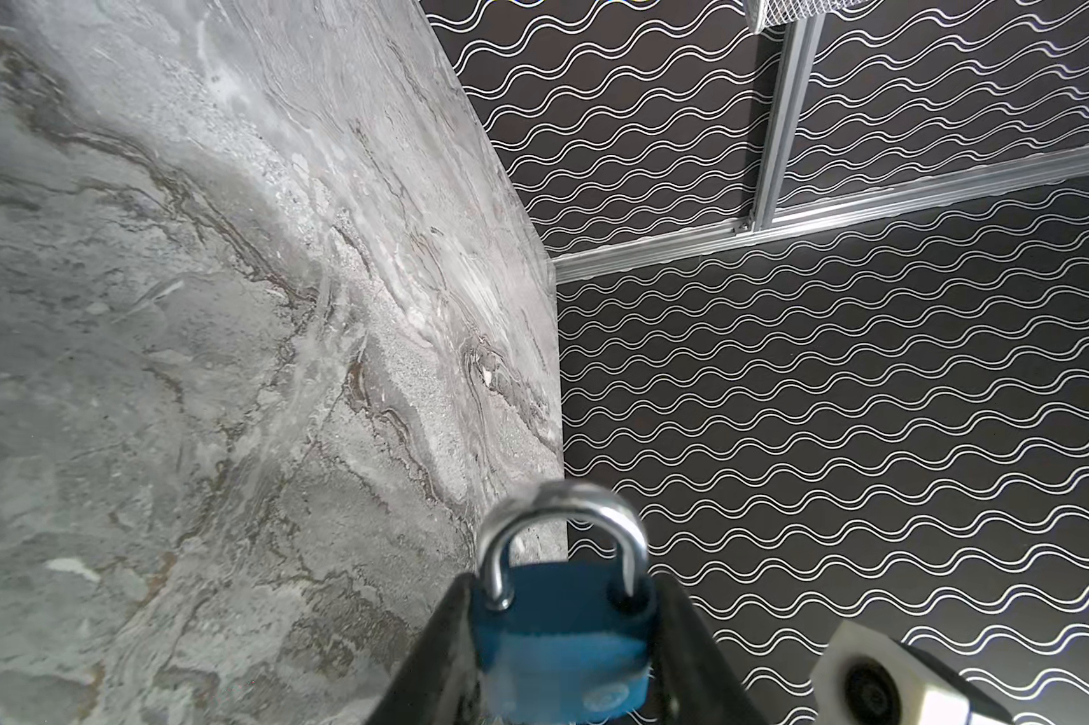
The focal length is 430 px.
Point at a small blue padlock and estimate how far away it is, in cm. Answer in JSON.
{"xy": [562, 642], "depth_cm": 7.8}
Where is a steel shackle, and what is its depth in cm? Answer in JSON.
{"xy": [562, 499], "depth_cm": 7.7}
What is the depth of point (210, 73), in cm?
19.7
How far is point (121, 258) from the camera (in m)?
0.155
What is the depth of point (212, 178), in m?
0.192
